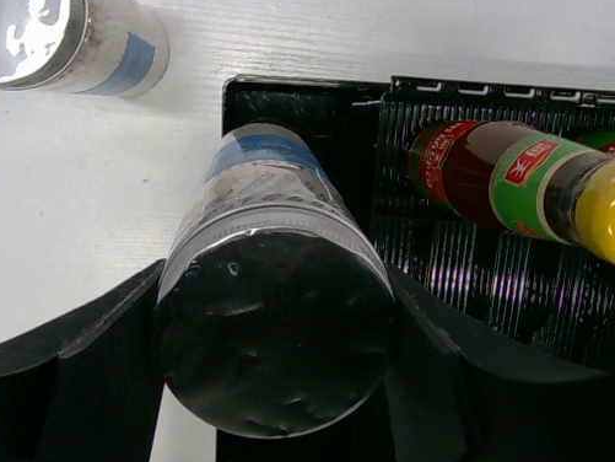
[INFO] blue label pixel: (266,148)
